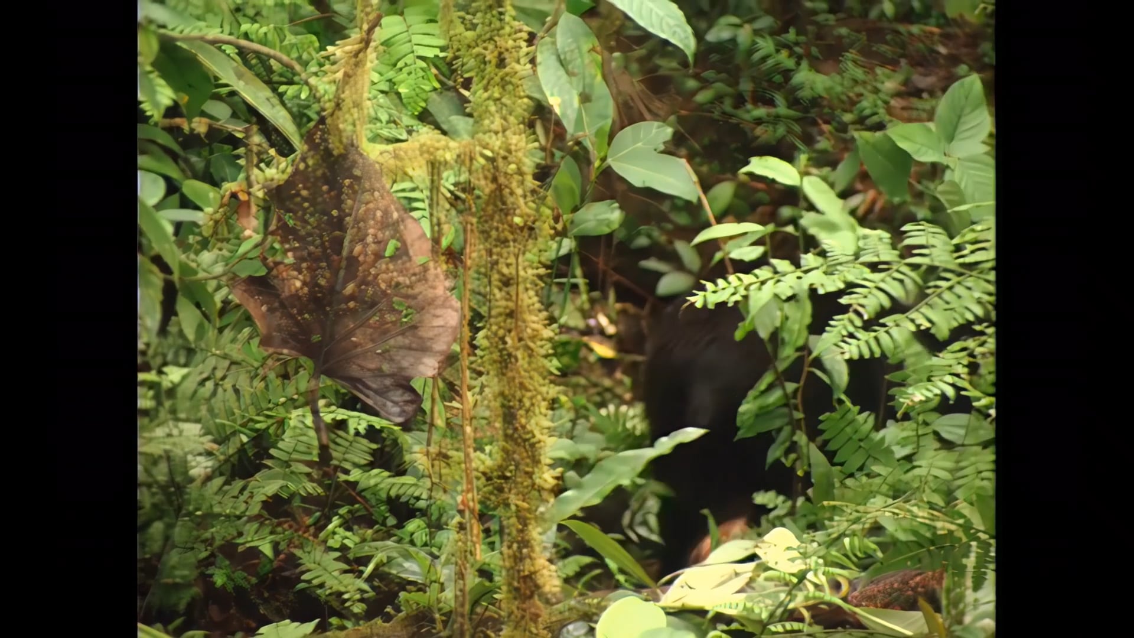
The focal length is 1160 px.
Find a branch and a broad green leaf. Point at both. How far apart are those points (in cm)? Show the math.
Branch: at (250, 48), depth ≈ 144.5 cm
Broad green leaf: at (585, 81), depth ≈ 146.1 cm
Gap in the image plane ≈ 42.0 cm
Depth gap = 146.1 - 144.5 = 1.6 cm
Straight-line distance = √(gap in the image plane² + depth gap²) = √(42.0² + 1.6²) = 42.0 cm
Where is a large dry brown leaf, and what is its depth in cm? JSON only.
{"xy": [353, 283], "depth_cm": 146.5}
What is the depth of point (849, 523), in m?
1.500
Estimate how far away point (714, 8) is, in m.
1.462
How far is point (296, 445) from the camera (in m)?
1.460
